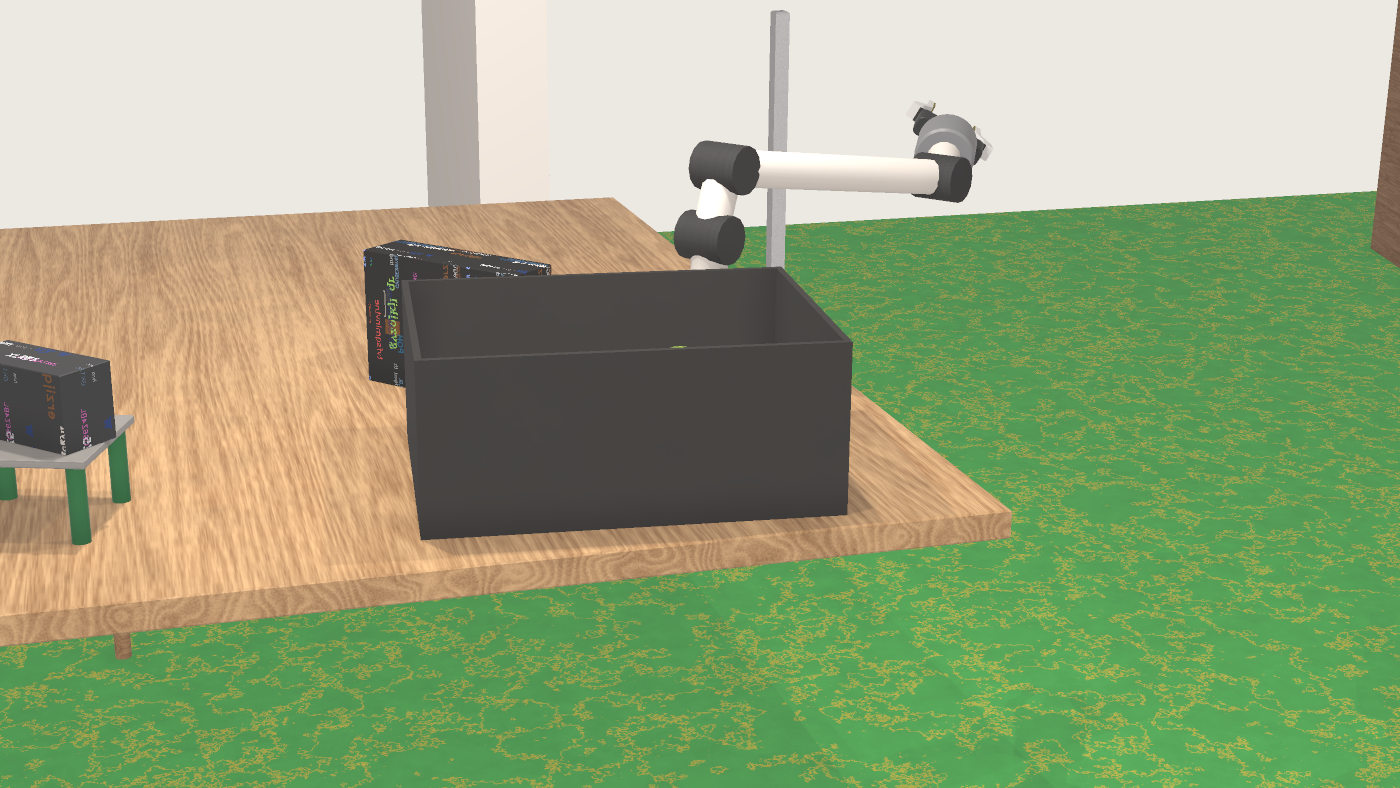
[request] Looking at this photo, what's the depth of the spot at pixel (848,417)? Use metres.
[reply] around 1.82 meters
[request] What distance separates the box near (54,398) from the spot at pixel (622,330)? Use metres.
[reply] around 0.59 meters
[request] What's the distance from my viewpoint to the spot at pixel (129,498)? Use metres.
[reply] around 1.87 meters
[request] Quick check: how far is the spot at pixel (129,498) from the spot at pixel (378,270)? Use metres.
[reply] around 0.45 meters
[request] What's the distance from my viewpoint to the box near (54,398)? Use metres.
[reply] around 1.74 meters
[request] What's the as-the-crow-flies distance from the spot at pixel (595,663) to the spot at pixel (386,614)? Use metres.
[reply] around 0.44 meters
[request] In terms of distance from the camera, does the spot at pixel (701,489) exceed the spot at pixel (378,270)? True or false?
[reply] false
